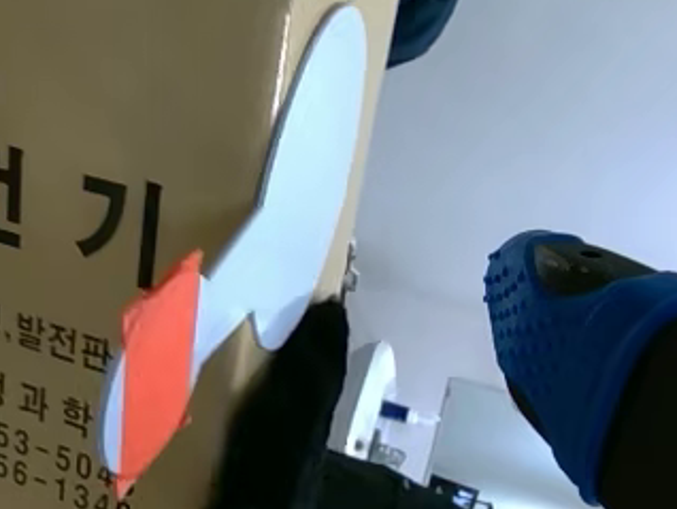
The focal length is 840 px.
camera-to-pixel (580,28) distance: 1.37 m
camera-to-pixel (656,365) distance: 0.09 m
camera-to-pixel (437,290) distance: 2.38 m
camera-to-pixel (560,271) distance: 0.11 m
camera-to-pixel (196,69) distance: 0.13 m
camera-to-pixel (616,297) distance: 0.10 m
